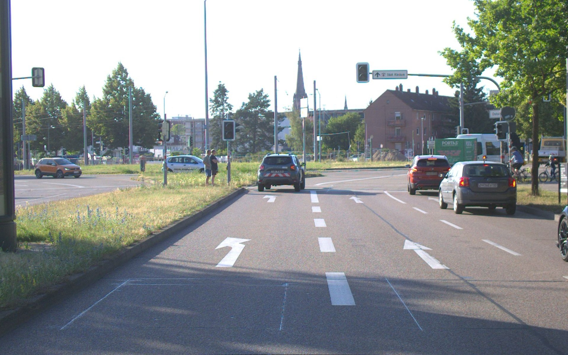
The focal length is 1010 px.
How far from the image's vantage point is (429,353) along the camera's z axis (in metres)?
8.11

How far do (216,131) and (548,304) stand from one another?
142 feet

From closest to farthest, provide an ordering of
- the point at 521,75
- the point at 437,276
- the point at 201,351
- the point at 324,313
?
the point at 201,351 → the point at 324,313 → the point at 437,276 → the point at 521,75

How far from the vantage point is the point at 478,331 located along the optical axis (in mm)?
9253

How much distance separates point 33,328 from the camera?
9.22 metres

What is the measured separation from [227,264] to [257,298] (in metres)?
3.64

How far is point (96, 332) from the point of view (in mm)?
9109

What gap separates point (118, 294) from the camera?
38.2 feet

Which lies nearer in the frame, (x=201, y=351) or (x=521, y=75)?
(x=201, y=351)

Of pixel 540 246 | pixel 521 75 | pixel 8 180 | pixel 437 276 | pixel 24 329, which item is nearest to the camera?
pixel 24 329

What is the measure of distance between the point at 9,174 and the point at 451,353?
27.9 ft

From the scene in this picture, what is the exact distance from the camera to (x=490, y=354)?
8.13 meters

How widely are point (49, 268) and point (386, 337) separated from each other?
4.74 meters

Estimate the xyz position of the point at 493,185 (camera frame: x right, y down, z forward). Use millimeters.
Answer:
(5599, 315, 26921)

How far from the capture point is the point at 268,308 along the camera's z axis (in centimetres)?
1055

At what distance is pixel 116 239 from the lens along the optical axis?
1557 centimetres

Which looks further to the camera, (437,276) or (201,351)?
(437,276)

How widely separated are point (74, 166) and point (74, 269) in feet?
204

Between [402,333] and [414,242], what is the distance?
956 cm

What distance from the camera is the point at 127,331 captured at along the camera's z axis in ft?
30.2

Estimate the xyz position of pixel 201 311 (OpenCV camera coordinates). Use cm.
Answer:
(-83, 140, 1035)

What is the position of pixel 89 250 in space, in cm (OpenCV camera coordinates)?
(-262, 103, 1378)

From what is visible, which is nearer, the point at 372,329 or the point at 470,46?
the point at 372,329
